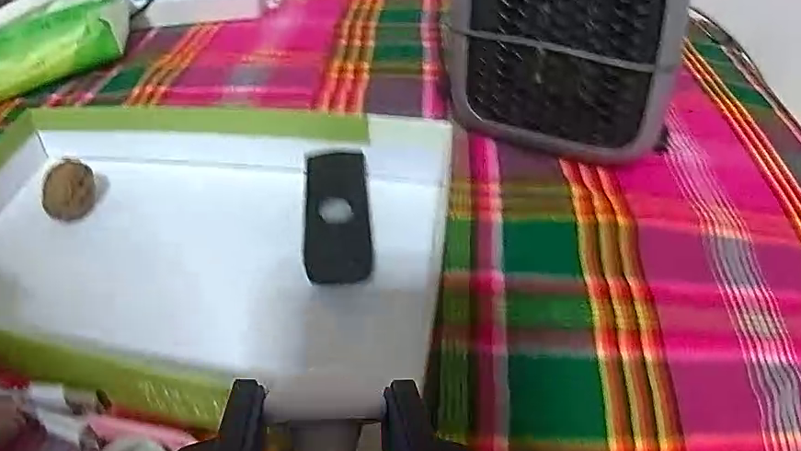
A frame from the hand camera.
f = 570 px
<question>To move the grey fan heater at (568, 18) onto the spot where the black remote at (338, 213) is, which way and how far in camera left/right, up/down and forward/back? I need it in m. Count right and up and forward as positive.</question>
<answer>[-0.106, -0.091, +0.001]</answer>
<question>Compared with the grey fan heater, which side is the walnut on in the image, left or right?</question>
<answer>left</answer>
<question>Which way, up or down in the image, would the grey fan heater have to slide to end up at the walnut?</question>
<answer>down</answer>
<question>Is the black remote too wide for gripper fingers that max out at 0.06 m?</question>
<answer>No</answer>
